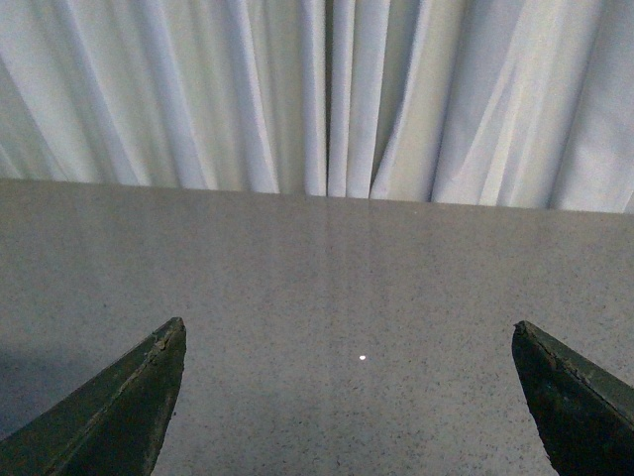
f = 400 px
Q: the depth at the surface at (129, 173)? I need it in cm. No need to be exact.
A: 73 cm
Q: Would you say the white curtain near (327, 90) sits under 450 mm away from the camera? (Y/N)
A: N
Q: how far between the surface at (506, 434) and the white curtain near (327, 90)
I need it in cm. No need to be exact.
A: 49 cm
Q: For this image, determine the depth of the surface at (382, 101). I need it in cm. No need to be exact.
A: 57 cm
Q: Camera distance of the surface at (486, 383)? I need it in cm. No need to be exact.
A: 35 cm
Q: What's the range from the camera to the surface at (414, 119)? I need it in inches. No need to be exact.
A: 23 in
